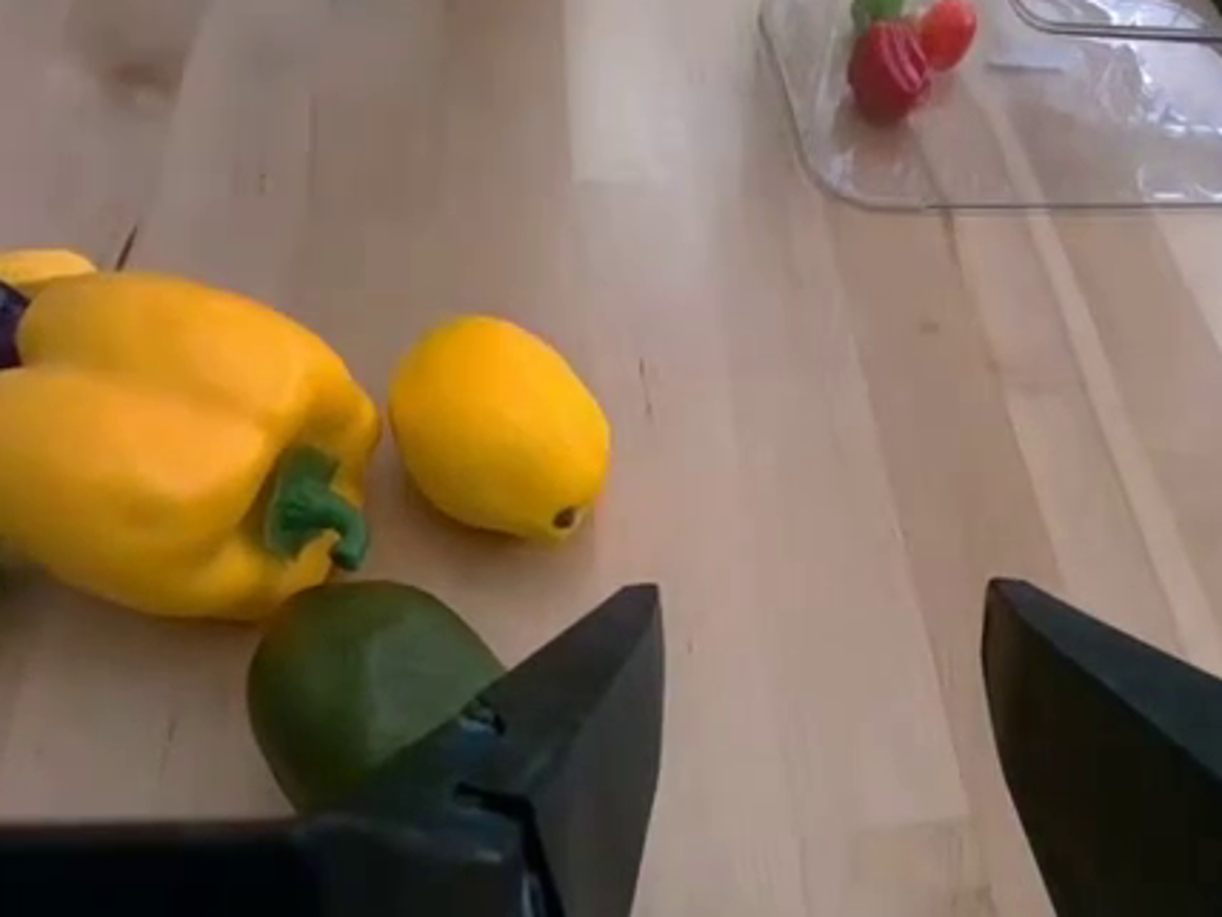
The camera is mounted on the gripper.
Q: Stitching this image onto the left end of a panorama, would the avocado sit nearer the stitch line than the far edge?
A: no
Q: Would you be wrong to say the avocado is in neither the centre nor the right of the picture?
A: no
